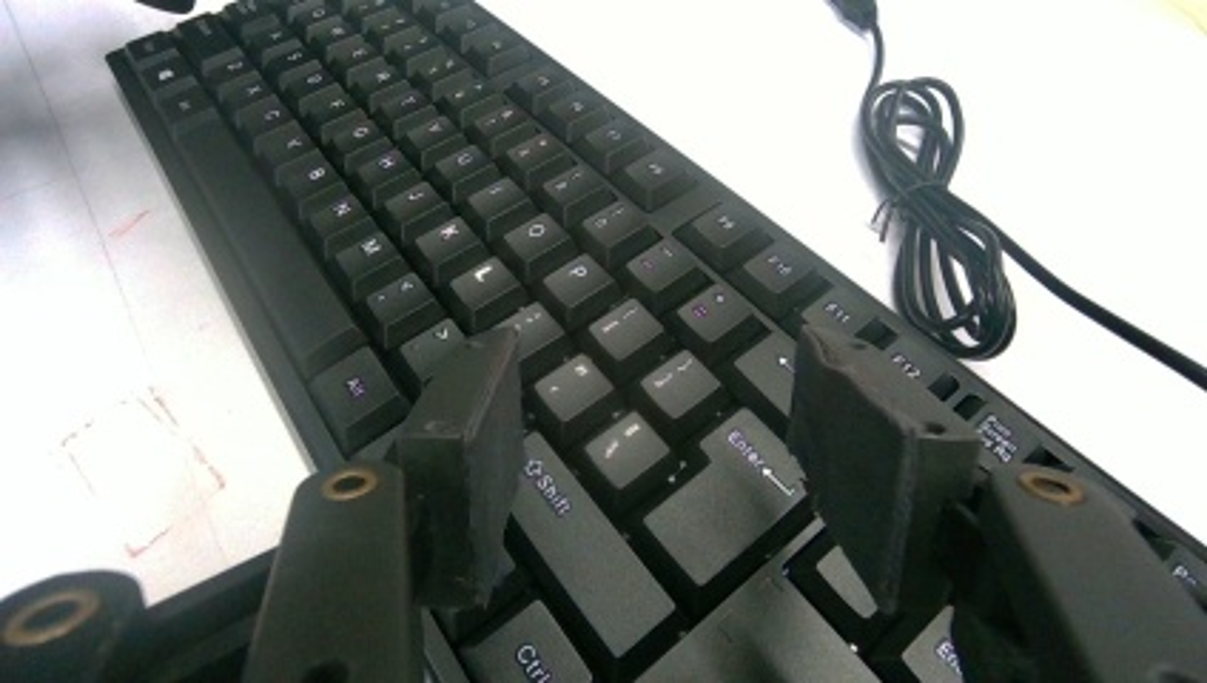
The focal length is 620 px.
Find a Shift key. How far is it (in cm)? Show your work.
Location: (610, 601)
Edges: (543, 585), (613, 530)
Size in the image = sqrt((613 - 543)^2 + (585 - 530)^2) = 89 px
True size ≈ 1.6 cm
Depth = focal length * true size / size in the image = 620 * 1.6 / 89 = 11.1 cm
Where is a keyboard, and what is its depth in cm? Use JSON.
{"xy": [428, 194], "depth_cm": 17.4}
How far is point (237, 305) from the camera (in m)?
0.163
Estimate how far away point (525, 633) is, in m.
0.110
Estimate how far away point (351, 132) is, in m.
0.193
